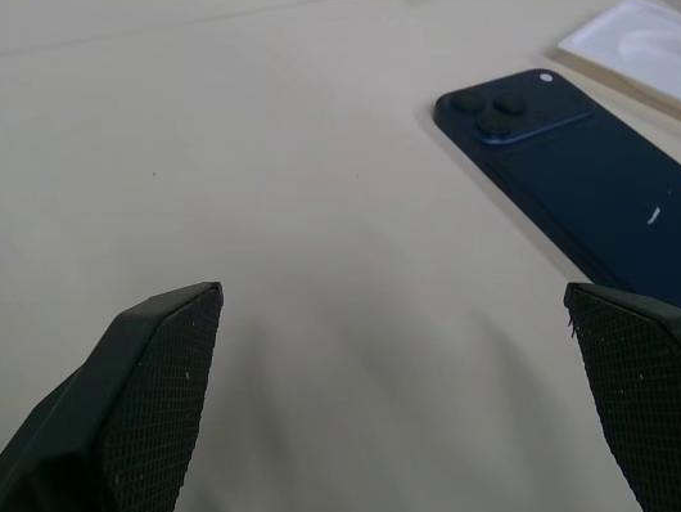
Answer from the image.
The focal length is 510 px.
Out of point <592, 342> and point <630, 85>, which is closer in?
point <592, 342>

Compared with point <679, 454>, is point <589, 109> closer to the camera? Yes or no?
no

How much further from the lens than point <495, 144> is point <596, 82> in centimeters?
approx. 4.5 cm

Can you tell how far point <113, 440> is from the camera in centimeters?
approx. 5.9 cm

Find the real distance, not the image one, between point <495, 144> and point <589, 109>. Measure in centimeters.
approx. 5.6 cm

